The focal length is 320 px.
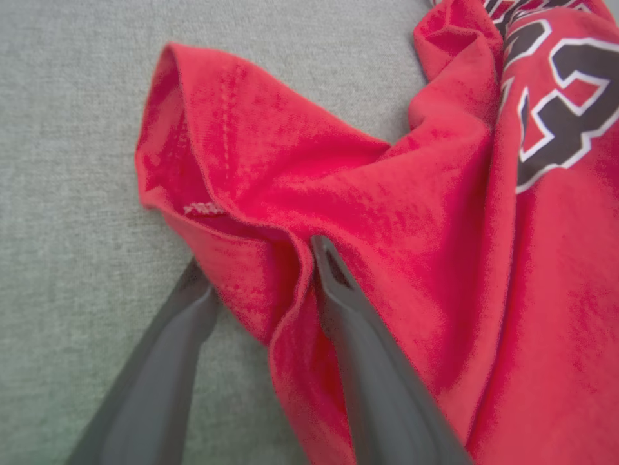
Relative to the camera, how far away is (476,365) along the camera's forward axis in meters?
0.096

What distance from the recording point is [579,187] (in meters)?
0.132

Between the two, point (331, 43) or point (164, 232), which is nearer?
point (164, 232)

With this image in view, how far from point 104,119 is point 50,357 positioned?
0.079 meters

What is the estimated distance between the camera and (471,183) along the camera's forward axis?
122mm

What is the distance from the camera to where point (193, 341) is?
0.072 m

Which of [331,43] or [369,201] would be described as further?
[331,43]

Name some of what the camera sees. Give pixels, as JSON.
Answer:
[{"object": "doubled hem", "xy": [225, 214]}]

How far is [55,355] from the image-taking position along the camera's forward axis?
0.254ft

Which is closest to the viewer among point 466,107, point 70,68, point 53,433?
point 53,433

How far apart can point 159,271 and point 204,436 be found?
4.8 cm

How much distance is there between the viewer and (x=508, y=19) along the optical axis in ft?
0.566

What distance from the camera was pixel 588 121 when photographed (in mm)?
142

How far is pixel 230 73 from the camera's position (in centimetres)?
7.9

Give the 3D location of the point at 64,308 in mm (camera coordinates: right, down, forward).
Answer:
(-69, 22, 82)

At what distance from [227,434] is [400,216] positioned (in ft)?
0.276

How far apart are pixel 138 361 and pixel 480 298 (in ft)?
0.324

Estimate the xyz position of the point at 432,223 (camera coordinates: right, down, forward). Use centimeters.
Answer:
(4.2, -0.3, 11.3)
